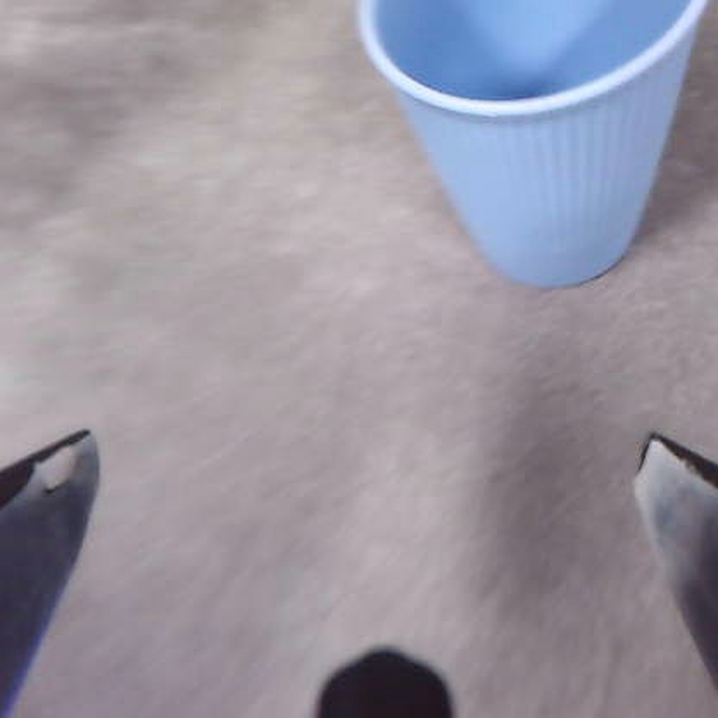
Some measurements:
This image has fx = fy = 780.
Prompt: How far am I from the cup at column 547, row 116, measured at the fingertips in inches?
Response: 3.4 inches

